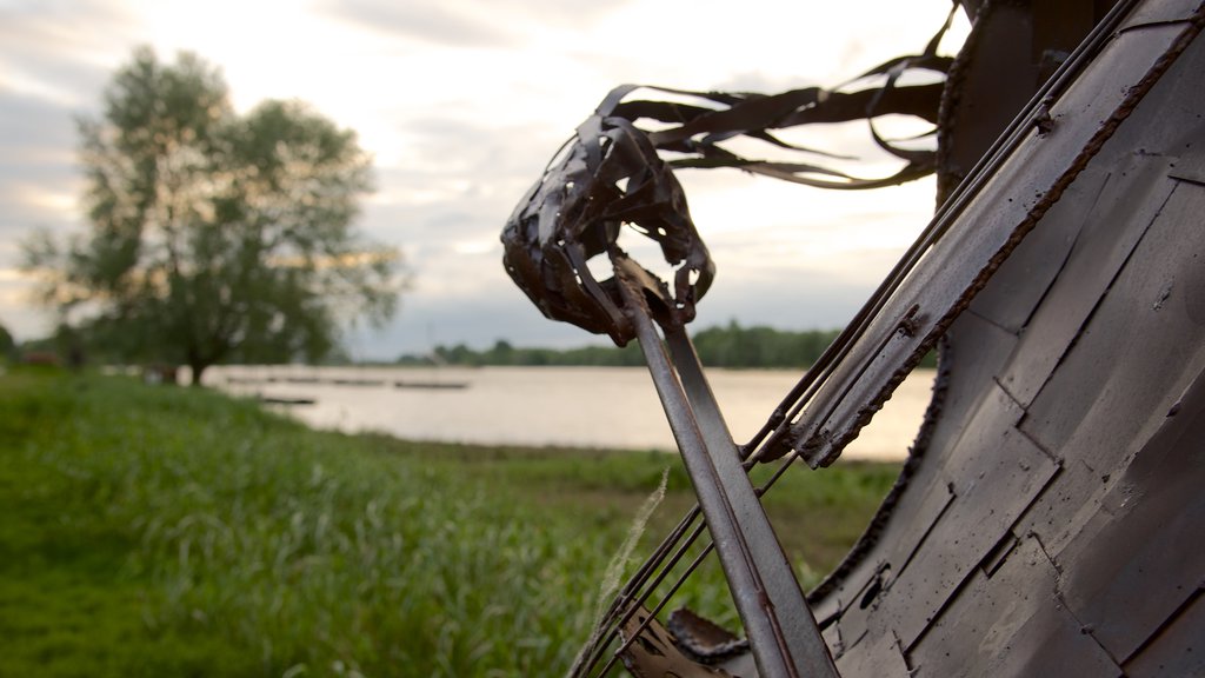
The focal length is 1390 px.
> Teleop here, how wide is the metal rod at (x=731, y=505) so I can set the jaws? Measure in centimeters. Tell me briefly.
Probably around 4.6 centimeters.
